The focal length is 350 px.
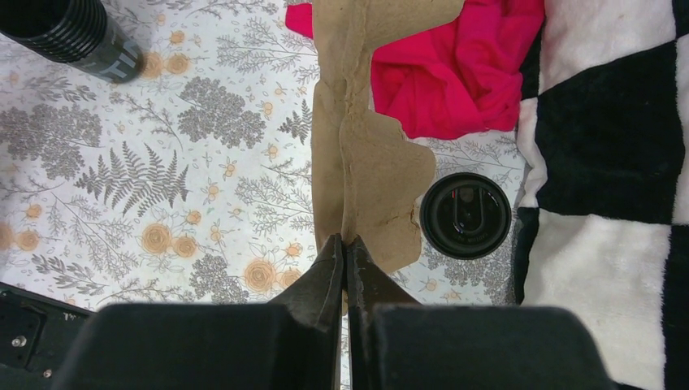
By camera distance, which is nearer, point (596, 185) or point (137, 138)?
point (596, 185)

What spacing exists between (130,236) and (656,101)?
58.3 cm

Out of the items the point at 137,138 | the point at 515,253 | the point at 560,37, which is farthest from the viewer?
the point at 137,138

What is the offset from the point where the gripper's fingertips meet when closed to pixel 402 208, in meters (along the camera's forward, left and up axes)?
(0.015, -0.026, 0.014)

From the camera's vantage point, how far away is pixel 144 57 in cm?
48.3

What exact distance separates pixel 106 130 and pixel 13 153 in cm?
13.2

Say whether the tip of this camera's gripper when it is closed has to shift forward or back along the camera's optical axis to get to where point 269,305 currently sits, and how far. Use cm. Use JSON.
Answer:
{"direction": "back", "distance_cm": 11.6}

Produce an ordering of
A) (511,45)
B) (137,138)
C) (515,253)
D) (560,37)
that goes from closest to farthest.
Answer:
1. (560,37)
2. (511,45)
3. (515,253)
4. (137,138)

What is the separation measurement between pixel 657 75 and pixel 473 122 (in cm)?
17.1

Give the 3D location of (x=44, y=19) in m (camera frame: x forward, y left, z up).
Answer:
(0.383, 0.333, 0.197)

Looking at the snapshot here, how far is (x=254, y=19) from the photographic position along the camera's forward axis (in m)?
0.48

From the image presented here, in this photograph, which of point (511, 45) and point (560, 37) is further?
point (511, 45)

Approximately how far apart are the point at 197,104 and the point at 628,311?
0.52 meters

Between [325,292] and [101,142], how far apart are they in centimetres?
52.0

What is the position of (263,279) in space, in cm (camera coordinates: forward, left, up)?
(45.0, 10.8, -10.4)

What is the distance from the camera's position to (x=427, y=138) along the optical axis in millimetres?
458

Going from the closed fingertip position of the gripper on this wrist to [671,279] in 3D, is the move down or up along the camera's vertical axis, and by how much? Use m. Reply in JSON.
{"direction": "down", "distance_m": 0.042}

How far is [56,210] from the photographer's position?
0.47 meters

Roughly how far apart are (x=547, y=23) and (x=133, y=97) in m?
0.54

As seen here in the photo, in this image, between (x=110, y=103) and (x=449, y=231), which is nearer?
(x=449, y=231)

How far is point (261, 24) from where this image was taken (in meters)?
0.48

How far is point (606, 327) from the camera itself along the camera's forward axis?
29.4 centimetres

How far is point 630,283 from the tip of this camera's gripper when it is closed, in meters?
0.27

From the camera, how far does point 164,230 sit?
460mm

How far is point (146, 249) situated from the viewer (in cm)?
45.9

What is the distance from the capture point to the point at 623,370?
11.46 inches

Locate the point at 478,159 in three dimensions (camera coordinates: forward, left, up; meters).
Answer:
(0.454, -0.170, 0.051)
